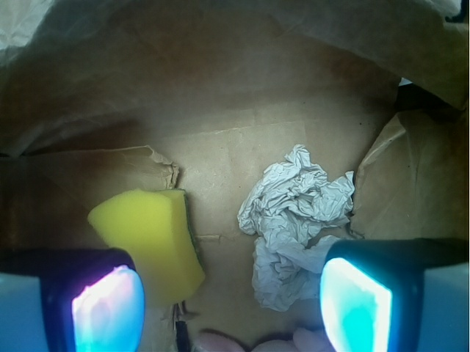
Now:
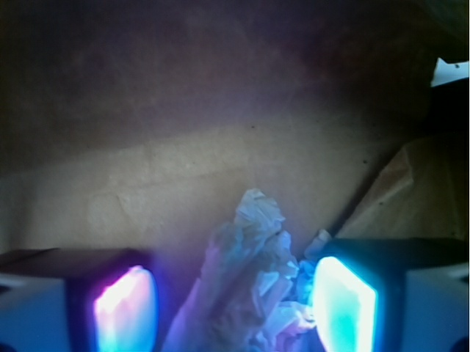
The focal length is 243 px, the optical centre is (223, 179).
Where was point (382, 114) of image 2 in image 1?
[372, 99]
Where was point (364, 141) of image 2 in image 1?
[361, 113]
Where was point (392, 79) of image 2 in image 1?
[378, 81]
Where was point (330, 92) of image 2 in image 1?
[344, 87]
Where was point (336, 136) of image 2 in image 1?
[346, 110]
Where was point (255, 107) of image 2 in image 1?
[306, 93]
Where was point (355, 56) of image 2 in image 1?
[358, 70]
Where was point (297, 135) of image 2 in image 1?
[326, 108]
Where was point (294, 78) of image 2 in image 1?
[326, 80]
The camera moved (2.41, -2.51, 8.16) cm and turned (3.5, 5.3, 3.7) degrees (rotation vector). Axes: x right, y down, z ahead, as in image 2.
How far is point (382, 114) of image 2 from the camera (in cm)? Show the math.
Match in image 1: (372, 99)
Lens distortion: too large to triangulate
Estimated depth: about 7.7 cm
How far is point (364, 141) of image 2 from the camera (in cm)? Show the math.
Match in image 1: (361, 113)
Lens distortion: small
Without the rotation = (361, 113) rotated by (-3.5, -5.3, -3.7) degrees = (327, 124)
Disparity in x = 327 - 364 = -37 px
Pixels from centre = 327 - 223 = 104 px
Depth = (focal length * move right - pixels from centre * move ahead) / disparity = (243 * 2.41 - 104 * 8.16) / (-37) = (585.63 - 848.64) / (-37) = -263.01 / (-37) = 7.1 cm
